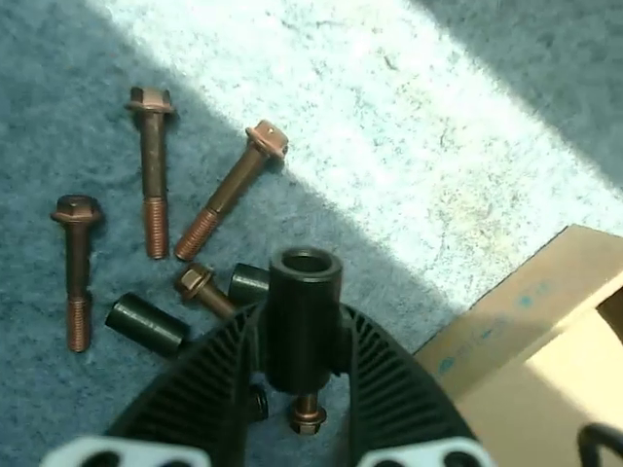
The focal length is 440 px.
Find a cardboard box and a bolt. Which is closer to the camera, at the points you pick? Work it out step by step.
Cardboard box: at (548, 383), depth ≈ 23.5 cm
Bolt: at (267, 143), depth ≈ 18.7 cm
Compare the depths: 18.7 < 23.5
Closer: bolt
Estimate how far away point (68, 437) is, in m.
0.23
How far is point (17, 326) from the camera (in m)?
0.21
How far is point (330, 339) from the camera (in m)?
0.12
